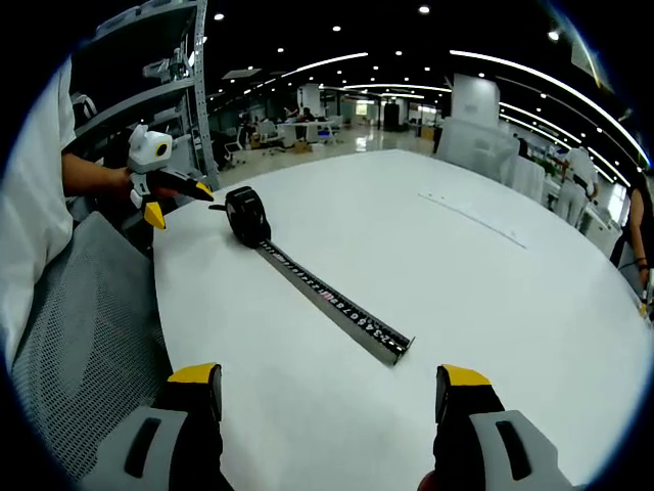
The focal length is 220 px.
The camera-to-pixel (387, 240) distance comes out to 320 mm.
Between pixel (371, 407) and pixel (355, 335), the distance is 73 mm.
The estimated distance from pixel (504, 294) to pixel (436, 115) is 6195 mm.
